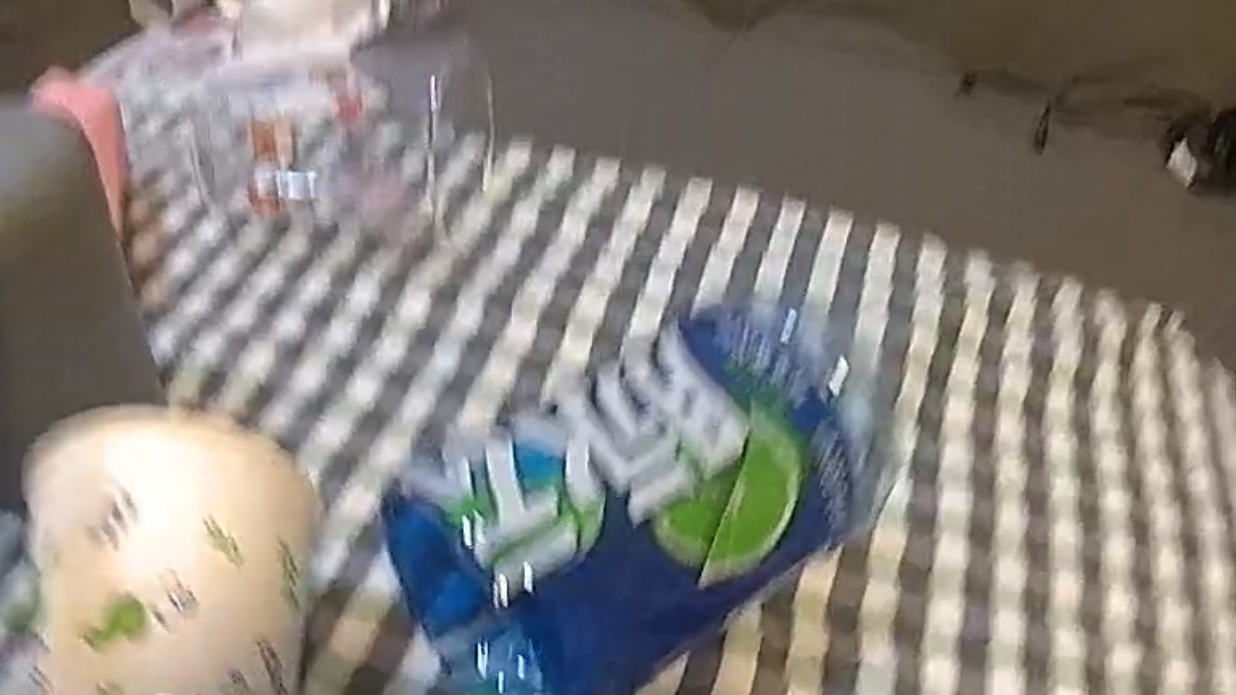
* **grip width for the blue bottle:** 58 mm
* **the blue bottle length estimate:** 117 mm
